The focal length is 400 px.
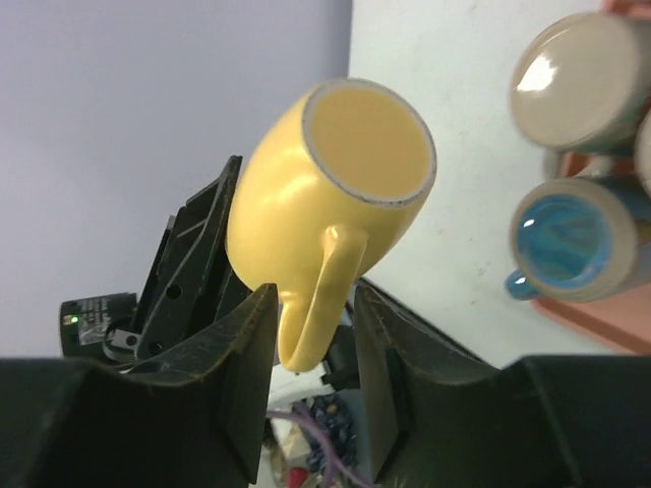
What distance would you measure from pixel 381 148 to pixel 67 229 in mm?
663

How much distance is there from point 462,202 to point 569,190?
0.26 metres

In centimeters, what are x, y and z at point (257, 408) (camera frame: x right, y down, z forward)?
(-1.6, 4.2, 10.0)

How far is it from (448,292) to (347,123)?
1.476 ft

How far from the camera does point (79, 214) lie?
64.6cm

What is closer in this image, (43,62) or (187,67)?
(43,62)

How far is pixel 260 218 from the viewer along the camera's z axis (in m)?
0.17

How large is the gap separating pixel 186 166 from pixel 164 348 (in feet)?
1.75

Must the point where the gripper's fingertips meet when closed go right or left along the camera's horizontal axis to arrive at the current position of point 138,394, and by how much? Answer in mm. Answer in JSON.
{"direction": "left", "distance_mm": 17}

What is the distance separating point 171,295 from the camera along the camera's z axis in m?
0.22

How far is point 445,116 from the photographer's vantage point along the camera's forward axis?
0.53m

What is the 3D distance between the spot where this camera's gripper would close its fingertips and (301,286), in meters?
0.03

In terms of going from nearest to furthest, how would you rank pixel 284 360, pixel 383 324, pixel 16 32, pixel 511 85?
pixel 383 324 < pixel 284 360 < pixel 511 85 < pixel 16 32

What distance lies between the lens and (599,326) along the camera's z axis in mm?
353

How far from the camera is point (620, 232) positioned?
0.774 ft

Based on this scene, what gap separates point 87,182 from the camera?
0.64 metres

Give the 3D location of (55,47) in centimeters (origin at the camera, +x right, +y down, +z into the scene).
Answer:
(-38.6, -28.1, 56.9)

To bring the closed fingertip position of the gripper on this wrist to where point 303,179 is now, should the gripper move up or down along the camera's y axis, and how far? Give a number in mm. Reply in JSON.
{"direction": "up", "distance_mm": 41}

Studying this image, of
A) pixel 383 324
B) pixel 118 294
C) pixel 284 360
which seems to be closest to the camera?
pixel 383 324

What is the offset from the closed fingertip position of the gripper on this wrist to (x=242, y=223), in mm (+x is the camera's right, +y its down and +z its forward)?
(-33, -27, 30)

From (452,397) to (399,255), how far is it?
60.9 cm

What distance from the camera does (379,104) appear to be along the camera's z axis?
0.15m

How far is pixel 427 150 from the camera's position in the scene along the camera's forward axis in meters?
0.15

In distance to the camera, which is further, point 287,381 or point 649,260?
point 287,381

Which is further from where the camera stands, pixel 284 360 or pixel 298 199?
pixel 284 360

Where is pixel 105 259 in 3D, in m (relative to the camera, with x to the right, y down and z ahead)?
(-0.375, 0.030, 0.684)

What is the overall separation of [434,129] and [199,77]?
397mm
